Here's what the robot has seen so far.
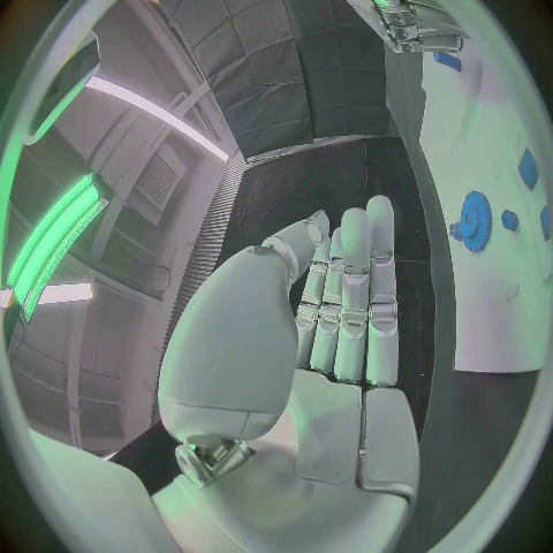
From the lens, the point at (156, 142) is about 102 centimetres away.
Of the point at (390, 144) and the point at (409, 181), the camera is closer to the point at (409, 181).
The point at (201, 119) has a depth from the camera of 181 centimetres.
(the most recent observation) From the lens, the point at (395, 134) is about 78 centimetres away.
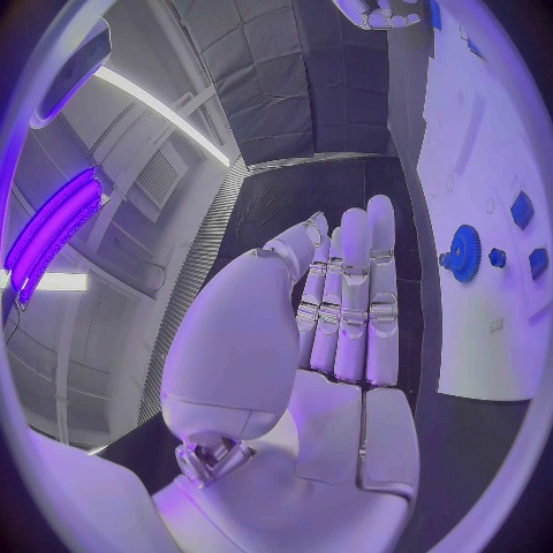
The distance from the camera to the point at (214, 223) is 128 centimetres.
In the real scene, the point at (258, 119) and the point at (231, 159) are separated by 86 centimetres, point to point.
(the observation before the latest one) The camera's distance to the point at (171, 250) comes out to 141 centimetres.
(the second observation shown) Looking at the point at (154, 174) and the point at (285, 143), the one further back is the point at (154, 174).
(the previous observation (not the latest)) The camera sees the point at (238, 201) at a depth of 121 centimetres.
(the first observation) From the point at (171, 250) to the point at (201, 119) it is 182 centimetres.
